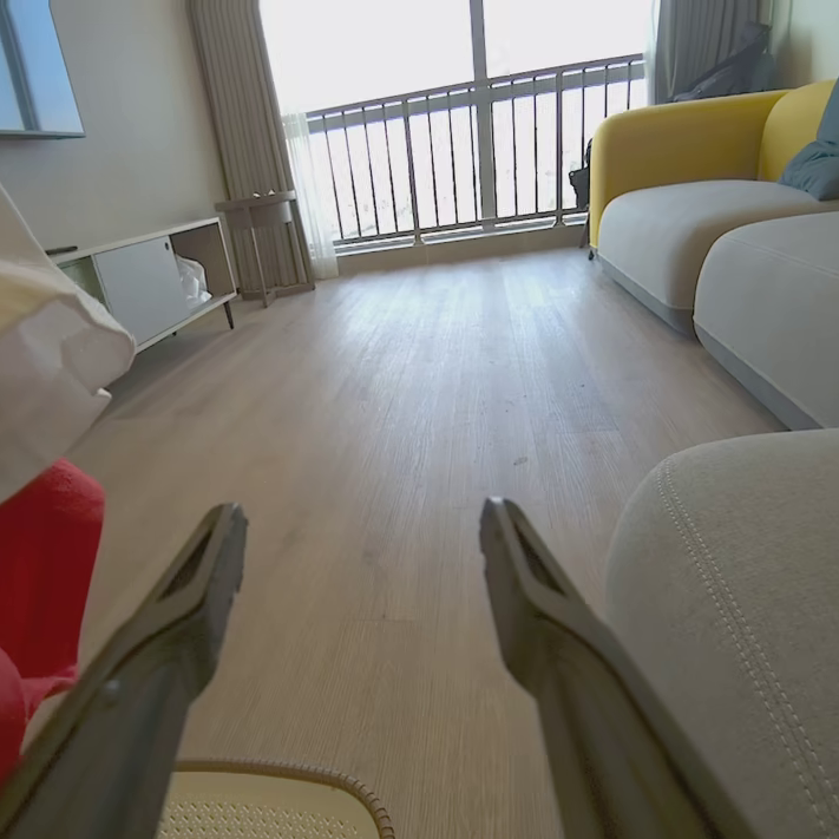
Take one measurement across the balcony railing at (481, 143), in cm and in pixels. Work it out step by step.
Physical size ≈ 78.2 cm
Opposite edges: (472, 82), (495, 227)
Size in pixels = √((495 − 472)² + (227 − 82)²) = 147 px
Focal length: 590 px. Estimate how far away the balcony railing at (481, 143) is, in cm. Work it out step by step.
Distance = focal length × physical size ÷ size in pixels = 590 × 78.2 ÷ 147 = 313.9 cm
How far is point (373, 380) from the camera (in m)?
1.756
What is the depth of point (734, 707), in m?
0.318
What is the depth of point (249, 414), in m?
1.655
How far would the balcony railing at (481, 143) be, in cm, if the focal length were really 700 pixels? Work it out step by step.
Distance = focal length × physical size ÷ size in pixels = 700 × 78.2 ÷ 147 = 372.4 cm
